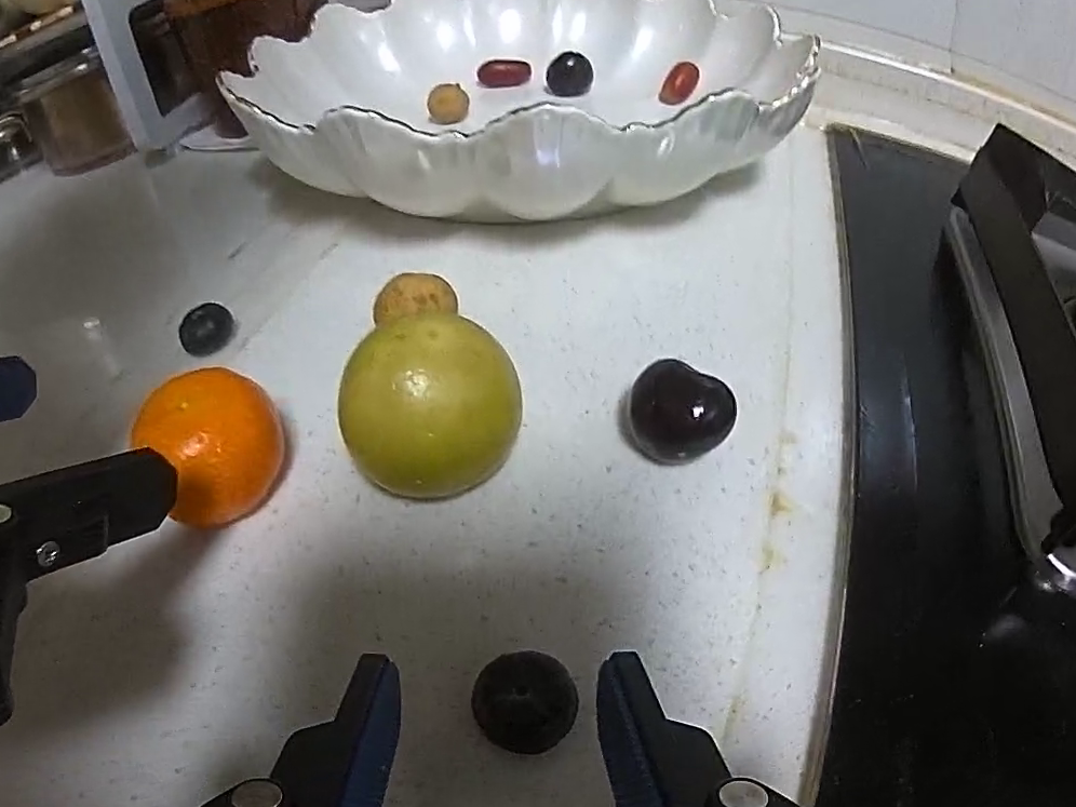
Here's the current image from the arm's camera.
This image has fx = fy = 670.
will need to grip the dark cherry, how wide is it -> ~2.9 centimeters
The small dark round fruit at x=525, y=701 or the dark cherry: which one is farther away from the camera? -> The dark cherry
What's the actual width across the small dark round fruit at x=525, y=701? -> ~2.3 centimeters
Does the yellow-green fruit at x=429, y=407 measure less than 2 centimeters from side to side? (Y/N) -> N
